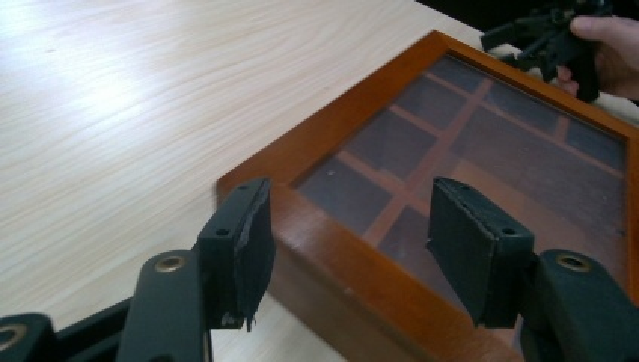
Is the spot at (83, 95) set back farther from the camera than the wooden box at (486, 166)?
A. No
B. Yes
B
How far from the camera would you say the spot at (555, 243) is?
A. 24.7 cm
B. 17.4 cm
B
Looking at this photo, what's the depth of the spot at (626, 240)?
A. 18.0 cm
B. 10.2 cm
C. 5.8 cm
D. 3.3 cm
A
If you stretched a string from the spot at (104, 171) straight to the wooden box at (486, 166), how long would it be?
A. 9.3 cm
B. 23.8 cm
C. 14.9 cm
B
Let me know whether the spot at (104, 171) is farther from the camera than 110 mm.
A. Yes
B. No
A
